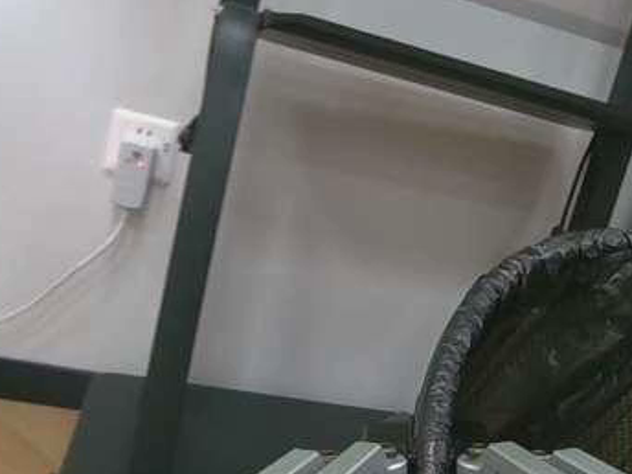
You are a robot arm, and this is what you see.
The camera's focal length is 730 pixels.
Q: How far back from the lens is the point at (x=417, y=144)? Tell me briefly.
A: About 103.2 cm from the camera.
Q: Say the depth of the point at (x=594, y=263). Tell me briefly.
A: Roughly 23.8 cm.
Q: distance camera the point at (x=151, y=287)
Tell me briefly.
A: Roughly 104.1 cm.
Q: Could you estimate how far the point at (x=401, y=394) is from the camera? Tell me briefly.
A: It's 111.5 cm away.
Q: If you measured straight from the point at (x=151, y=287) to the point at (x=564, y=158) with a ruler, what would you get? Tell me briefly.
A: approx 63.1 cm
Q: What's the distance to the point at (x=564, y=158) from the camera position? Tell me briefly.
A: About 106.0 cm.
